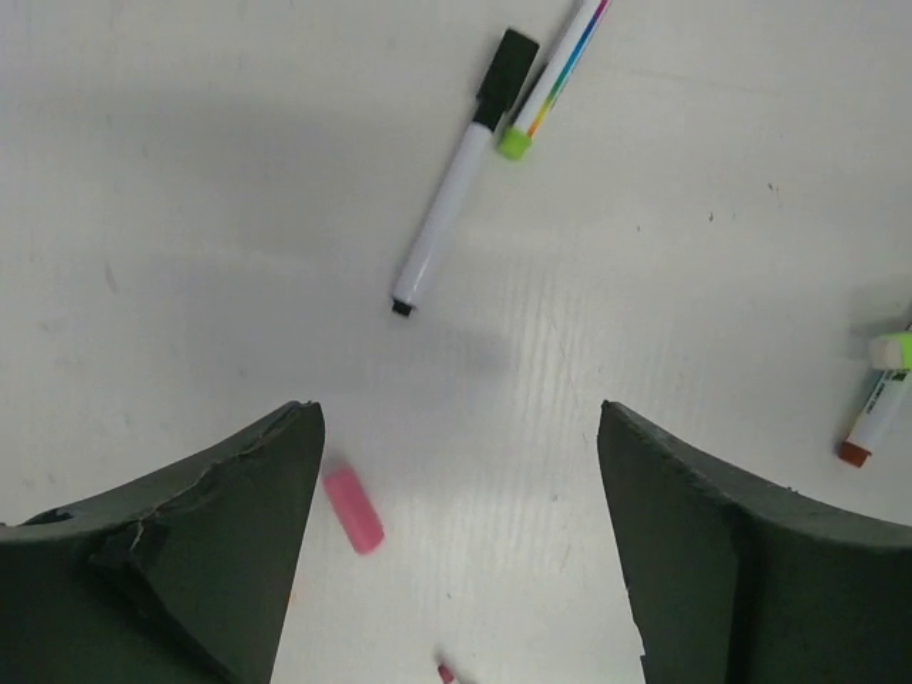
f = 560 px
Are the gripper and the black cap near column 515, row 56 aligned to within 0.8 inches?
No
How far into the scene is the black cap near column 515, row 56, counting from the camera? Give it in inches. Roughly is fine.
I'd estimate 7 inches.
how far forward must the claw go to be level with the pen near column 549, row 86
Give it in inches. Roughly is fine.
It's 4 inches.
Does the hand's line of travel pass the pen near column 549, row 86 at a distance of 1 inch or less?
No
